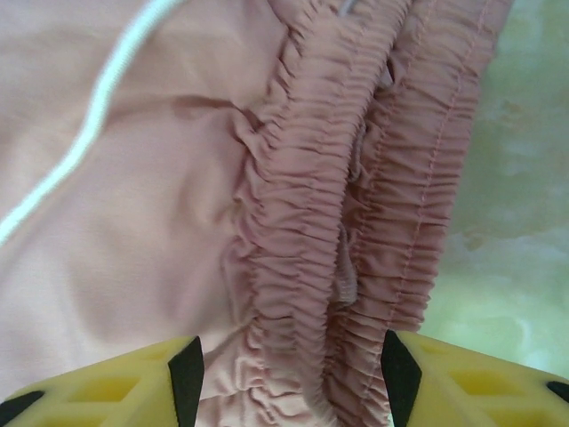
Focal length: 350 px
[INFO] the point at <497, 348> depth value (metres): 0.14
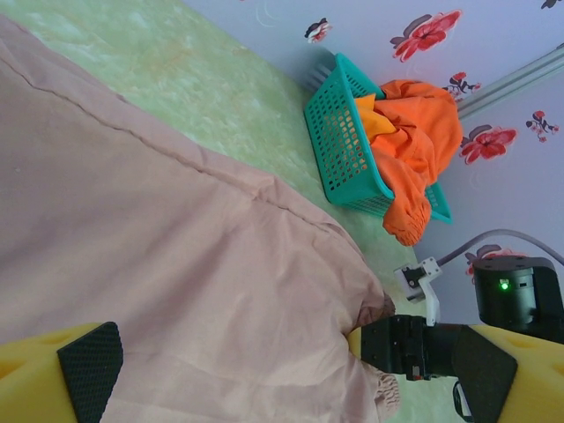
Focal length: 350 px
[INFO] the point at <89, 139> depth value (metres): 0.27
